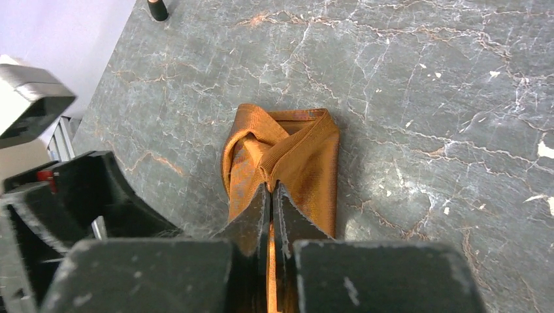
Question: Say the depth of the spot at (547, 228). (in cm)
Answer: About 12.8 cm from the camera.

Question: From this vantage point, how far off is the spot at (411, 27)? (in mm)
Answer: Depth: 177 mm.

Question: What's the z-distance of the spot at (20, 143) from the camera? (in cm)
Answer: Approximately 17.3 cm.

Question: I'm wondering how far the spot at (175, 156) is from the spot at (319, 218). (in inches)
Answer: Roughly 7.4 in in a straight line.

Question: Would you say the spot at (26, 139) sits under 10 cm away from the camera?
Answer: no

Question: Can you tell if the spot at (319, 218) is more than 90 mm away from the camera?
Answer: yes

